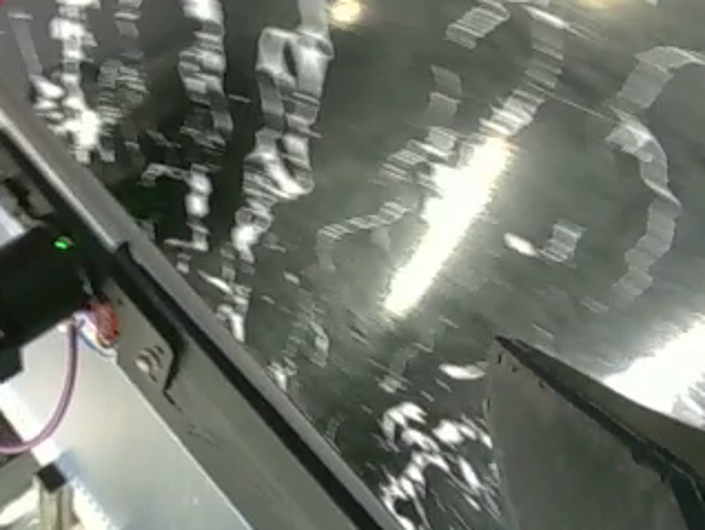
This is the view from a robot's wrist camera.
A string stretched from point x=464, y=262 to point x=466, y=23 would measure 8.6 centimeters.
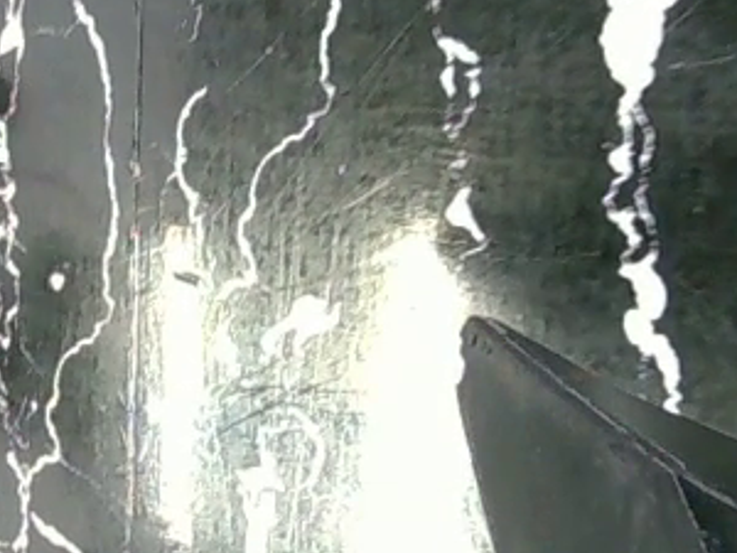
A string stretched from point x=335, y=355 to point x=148, y=131 would measure 7.8 centimeters.
